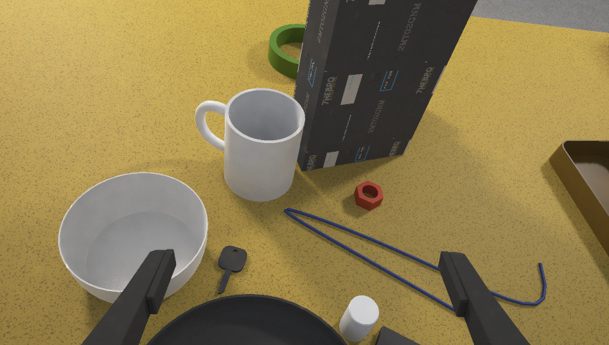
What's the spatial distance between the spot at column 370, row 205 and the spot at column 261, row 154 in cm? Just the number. 12.8
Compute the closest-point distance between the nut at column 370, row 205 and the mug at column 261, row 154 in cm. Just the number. 6.5
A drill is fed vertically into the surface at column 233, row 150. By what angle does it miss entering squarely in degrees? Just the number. 90
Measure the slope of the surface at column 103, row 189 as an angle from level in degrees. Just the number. 87
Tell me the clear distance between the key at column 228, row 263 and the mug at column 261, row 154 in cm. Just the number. 5.6
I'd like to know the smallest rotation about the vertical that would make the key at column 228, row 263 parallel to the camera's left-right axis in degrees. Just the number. 77
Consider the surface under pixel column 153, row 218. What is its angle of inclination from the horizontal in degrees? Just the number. 0
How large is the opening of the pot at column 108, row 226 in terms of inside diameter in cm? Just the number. 10.8
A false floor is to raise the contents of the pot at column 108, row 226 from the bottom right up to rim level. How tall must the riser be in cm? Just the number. 4.5
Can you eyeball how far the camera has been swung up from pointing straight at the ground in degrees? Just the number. 41
